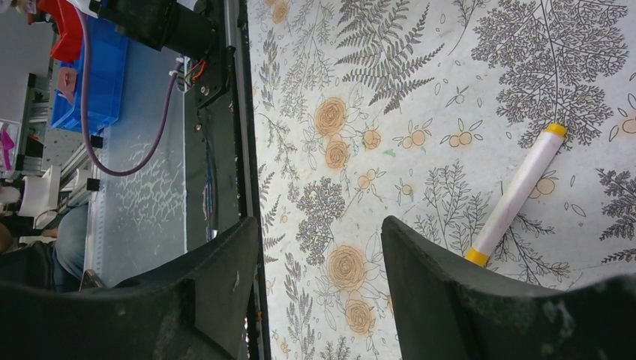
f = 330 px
In terms of distance to the camera, which is greater: the surface at <160, 231> or the surface at <546, 151>?
the surface at <160, 231>

I'd like the distance from the camera to the surface at <152, 307>. Use centimetres.
5.8 centimeters

So is the surface at <409, 245> further from the camera than 20 centimeters, would you say?
no

For the log: distance between the surface at <375, 68> and the surface at <546, 151> in centimetres?
15.9 centimeters

What's the z-distance of the surface at <375, 68> from the camera in centimetres?
29.9 centimeters

What's farther from the viewpoint: the surface at <243, 51> or the surface at <144, 192>?
the surface at <144, 192>

